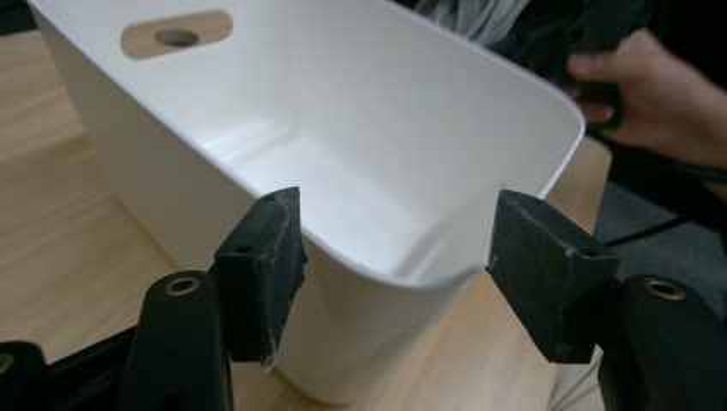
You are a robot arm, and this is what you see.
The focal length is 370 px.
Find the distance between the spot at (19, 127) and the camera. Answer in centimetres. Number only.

30.8

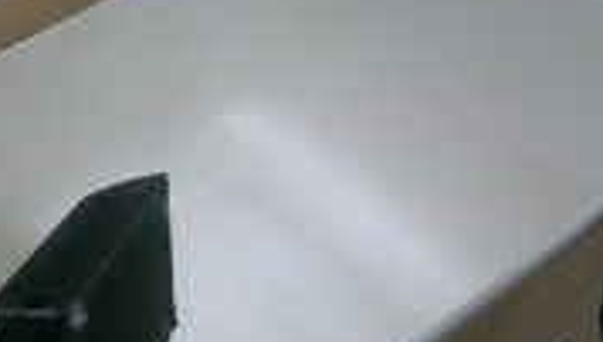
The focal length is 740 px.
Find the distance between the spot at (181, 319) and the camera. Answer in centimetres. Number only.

29.2

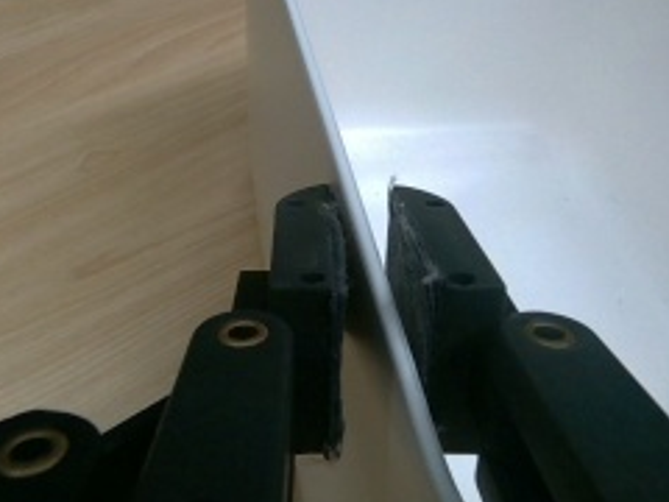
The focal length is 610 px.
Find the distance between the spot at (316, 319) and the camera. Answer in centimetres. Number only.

7.9

